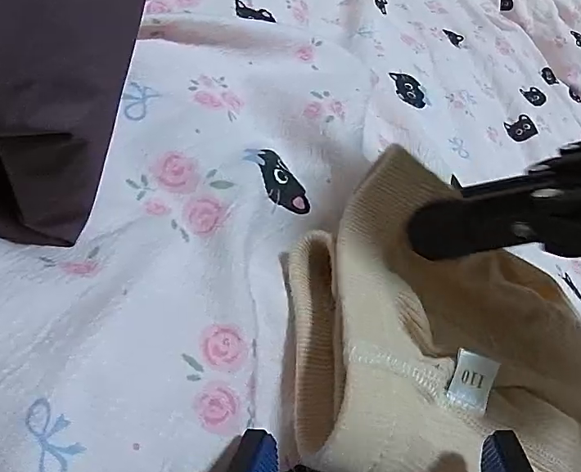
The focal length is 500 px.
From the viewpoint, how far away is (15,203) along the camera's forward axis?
110mm

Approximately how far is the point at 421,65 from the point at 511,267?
0.242 meters

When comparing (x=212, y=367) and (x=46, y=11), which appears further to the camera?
(x=212, y=367)

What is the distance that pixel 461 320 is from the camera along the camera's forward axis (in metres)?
0.157

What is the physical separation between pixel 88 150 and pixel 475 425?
13.0 cm

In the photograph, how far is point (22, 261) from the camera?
0.106 metres

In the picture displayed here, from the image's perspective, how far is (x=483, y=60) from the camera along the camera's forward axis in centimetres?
46.1

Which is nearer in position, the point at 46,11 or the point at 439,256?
the point at 46,11

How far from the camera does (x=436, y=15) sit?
48.5cm

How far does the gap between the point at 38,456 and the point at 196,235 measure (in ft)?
0.254

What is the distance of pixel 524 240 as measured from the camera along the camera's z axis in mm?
133

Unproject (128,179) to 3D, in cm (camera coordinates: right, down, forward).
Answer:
(-5.0, -1.8, 14.8)

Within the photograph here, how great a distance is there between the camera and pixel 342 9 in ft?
1.113

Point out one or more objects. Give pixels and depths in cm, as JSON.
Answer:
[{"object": "cream garment", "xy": [413, 408], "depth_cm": 12.3}]

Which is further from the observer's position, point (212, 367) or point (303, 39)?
point (303, 39)

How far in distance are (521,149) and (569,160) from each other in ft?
0.769

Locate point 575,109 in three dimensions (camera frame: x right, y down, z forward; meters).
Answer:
(0.375, -0.187, 0.589)

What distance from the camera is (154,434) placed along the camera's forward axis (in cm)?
10.3
